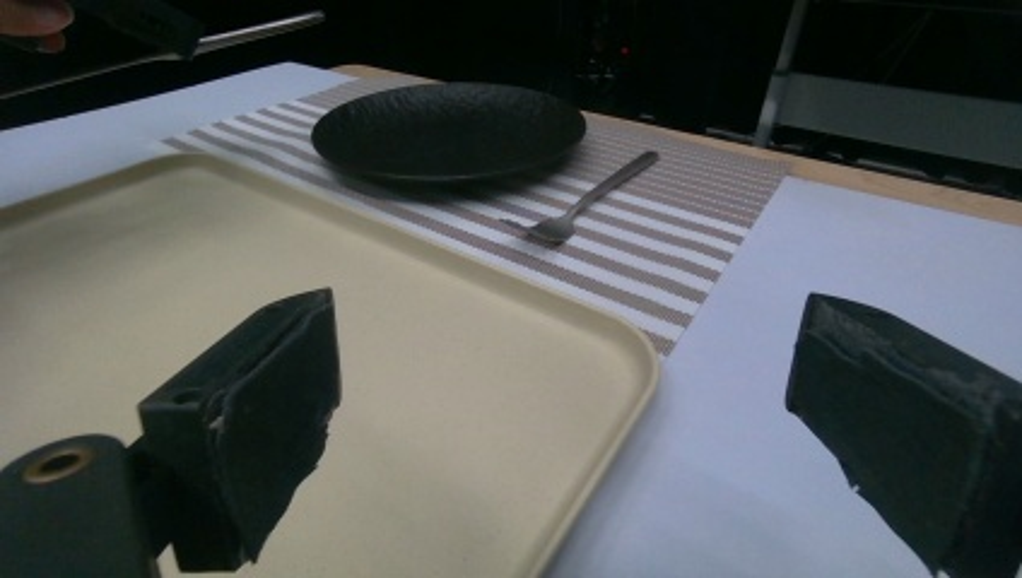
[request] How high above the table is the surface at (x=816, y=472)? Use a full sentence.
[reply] Measured up from the table, the surface at (x=816, y=472) is at 0 millimetres.
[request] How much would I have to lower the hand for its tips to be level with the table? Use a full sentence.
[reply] The tool tip's height over the table is 91 millimetres.
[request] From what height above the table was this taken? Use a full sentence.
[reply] The camera is 164 millimetres above the table.
